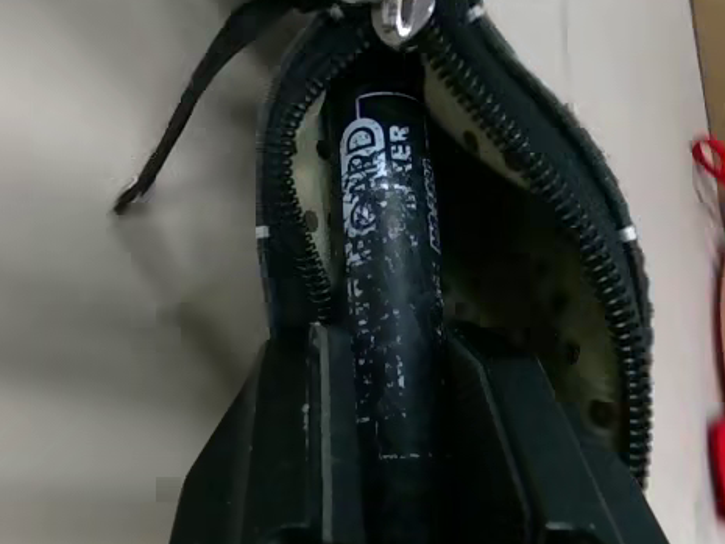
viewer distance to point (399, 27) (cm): 8.9
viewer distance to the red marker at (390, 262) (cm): 9.1
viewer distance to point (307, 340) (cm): 8.4
